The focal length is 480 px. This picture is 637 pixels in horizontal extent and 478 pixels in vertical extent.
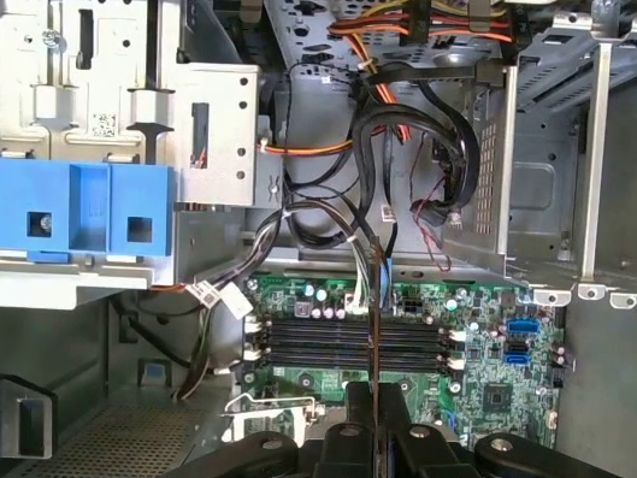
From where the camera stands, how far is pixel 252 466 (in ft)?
0.328

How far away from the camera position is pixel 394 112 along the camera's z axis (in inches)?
9.79

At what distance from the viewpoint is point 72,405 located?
1.094ft

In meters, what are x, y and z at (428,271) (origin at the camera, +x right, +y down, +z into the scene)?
(0.084, 0.025, 0.362)

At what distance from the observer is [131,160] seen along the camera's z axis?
0.211 meters

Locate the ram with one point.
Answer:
(373,354)

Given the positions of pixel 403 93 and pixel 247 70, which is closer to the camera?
pixel 247 70

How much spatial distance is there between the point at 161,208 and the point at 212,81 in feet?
0.194

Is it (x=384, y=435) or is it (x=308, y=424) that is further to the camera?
(x=308, y=424)

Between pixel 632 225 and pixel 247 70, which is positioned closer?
pixel 247 70

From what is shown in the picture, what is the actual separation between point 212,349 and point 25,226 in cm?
19.3

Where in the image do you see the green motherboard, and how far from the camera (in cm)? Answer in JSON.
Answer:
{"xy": [496, 378], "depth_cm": 35.5}

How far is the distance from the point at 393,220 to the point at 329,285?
0.068 meters

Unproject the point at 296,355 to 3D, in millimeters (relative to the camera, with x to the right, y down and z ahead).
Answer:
(-16, 88, 356)

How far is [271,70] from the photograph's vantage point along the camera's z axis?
0.294 m

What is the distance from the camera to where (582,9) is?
0.662ft

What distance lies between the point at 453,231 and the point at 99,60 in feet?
0.745

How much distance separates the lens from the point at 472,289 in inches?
13.85

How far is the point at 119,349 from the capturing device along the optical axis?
14.89 inches
